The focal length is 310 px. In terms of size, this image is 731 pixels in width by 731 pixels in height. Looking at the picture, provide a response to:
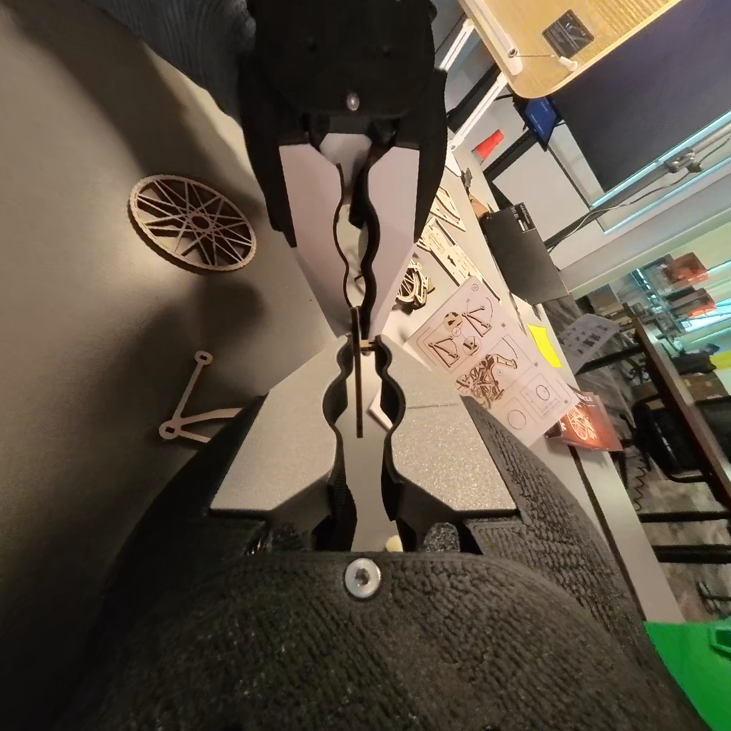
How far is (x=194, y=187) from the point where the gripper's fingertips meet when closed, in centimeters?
14.9

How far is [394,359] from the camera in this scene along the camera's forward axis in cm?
11.3

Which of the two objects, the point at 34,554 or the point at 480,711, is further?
the point at 34,554

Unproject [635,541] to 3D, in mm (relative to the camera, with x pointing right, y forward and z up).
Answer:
(375, 426, -245)

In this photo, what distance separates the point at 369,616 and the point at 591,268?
19.022 ft

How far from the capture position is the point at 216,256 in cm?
18.2

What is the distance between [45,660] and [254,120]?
196 millimetres

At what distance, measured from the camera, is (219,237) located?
0.187m

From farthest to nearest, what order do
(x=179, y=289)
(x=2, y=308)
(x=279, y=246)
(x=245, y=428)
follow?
(x=279, y=246), (x=179, y=289), (x=2, y=308), (x=245, y=428)

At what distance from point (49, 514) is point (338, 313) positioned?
131mm

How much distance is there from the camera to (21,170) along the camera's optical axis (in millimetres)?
136

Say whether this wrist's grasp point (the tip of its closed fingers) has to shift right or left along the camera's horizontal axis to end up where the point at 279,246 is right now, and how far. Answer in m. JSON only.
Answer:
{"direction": "left", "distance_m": 0.061}

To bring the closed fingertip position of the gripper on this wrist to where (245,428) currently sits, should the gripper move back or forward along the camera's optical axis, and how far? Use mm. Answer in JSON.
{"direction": "back", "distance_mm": 68}

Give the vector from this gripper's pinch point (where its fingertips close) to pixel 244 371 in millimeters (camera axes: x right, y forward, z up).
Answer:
(-65, 11, -17)

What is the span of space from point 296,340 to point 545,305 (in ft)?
13.479

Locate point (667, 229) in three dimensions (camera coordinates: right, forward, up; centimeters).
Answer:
(390.2, 396.1, 176.3)

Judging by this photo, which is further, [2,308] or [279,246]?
[279,246]

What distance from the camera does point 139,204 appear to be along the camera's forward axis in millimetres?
164

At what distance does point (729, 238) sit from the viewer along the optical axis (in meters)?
4.198

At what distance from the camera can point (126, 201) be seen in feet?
0.529

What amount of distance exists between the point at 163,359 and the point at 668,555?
250.1 cm

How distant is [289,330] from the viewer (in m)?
0.195

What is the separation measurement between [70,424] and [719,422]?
11.251 ft

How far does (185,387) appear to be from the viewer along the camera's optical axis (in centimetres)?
14.2

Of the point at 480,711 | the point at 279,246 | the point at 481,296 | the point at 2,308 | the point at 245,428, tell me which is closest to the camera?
the point at 480,711

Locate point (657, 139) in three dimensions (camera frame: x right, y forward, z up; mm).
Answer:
(1547, 1624, 1197)

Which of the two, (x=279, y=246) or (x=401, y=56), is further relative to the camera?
(x=279, y=246)
